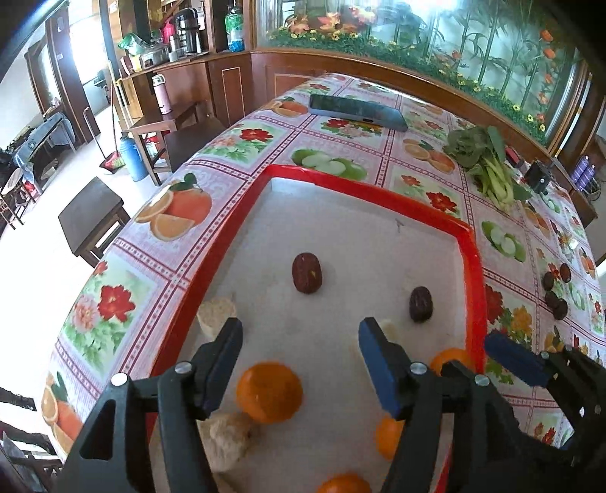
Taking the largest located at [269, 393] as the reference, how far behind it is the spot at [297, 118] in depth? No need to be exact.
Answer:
approximately 19 cm
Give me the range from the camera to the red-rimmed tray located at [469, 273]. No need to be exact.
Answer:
approximately 16 cm
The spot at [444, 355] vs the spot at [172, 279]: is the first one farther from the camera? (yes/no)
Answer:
no
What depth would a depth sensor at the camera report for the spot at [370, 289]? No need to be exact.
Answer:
approximately 17 cm
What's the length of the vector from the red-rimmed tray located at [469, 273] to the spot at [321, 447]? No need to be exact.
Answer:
approximately 18 cm
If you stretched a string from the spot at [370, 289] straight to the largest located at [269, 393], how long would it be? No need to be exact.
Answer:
approximately 10 cm
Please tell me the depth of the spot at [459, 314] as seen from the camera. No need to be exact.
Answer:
approximately 16 cm
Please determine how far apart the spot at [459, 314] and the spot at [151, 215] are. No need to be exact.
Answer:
approximately 29 cm
